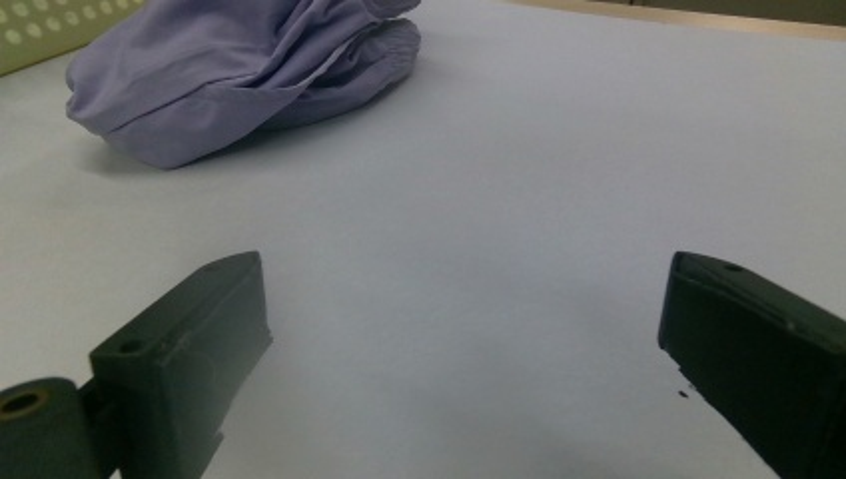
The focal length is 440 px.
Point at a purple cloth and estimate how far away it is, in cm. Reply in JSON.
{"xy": [210, 68], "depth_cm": 21.4}
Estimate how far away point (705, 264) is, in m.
0.083
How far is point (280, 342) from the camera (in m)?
0.152
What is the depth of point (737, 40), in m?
0.307
